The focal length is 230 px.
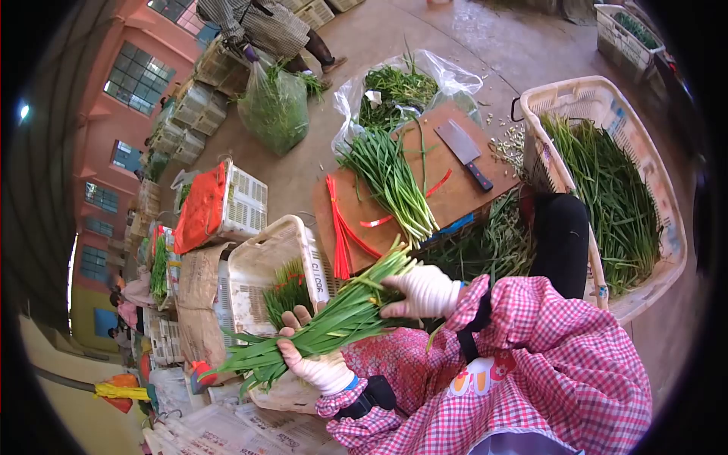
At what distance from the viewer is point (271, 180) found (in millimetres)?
1614

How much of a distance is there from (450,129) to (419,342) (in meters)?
0.61

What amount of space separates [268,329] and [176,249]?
0.98 metres

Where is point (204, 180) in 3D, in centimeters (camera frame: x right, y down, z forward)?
(-103.1, -28.4, 131.9)

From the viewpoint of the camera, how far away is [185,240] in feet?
4.04

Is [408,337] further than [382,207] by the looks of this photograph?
No

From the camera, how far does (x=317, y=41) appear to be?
1.31 m

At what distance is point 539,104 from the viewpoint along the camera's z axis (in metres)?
0.51

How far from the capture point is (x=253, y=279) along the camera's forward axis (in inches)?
40.57

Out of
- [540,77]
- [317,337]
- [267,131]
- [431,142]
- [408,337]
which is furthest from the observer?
[267,131]

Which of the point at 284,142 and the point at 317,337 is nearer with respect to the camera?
the point at 317,337

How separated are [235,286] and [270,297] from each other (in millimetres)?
175

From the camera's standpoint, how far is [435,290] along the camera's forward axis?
319mm

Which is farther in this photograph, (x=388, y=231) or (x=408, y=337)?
(x=388, y=231)

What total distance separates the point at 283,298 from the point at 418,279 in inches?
31.72

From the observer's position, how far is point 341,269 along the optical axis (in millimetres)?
699

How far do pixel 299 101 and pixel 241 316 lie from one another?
4.297 feet

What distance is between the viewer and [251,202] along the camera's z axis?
1.35 metres

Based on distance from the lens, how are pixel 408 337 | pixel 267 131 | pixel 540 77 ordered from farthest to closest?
1. pixel 267 131
2. pixel 540 77
3. pixel 408 337

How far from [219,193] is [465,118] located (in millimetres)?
1227

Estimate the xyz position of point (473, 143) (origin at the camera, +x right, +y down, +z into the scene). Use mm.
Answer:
(344, -230, 596)

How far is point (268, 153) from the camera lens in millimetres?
1592

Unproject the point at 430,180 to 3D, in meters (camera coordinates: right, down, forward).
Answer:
(0.214, -0.121, 0.644)
